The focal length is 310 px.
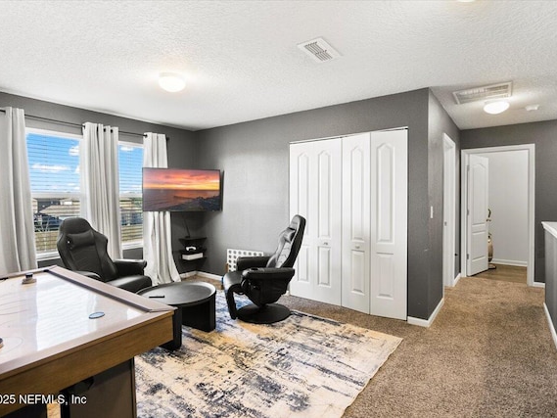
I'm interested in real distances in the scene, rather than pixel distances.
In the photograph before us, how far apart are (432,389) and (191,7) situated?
299 cm

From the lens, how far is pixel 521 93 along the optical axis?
3261 millimetres

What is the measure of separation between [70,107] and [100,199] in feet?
3.92

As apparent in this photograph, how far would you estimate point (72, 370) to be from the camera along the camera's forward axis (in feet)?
3.90

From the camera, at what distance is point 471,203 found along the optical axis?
4.98 meters

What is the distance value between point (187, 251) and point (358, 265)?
294cm

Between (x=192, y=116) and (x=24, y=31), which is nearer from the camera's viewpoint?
(x=24, y=31)

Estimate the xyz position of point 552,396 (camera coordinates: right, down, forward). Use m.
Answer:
(1.85, 1.27, 2.00)

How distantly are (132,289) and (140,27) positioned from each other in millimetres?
2522

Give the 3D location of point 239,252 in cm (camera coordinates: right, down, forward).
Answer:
(-61, 68, 492)

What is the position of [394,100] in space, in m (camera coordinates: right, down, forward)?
(1.28, -1.20, 3.36)

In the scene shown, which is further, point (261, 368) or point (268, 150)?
point (268, 150)

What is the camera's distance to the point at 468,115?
4.10 metres

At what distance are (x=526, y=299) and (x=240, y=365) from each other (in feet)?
12.7

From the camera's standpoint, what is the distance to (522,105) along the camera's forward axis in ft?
12.1

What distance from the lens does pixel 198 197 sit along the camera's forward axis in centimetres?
498

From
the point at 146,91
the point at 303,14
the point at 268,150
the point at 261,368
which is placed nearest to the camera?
the point at 303,14

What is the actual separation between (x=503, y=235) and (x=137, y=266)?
6763 mm

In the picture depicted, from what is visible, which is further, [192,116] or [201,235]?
[201,235]

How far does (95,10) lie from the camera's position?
195 centimetres

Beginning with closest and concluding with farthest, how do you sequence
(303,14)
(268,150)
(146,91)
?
(303,14), (146,91), (268,150)

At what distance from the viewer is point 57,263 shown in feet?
12.7

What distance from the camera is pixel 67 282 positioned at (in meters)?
2.22
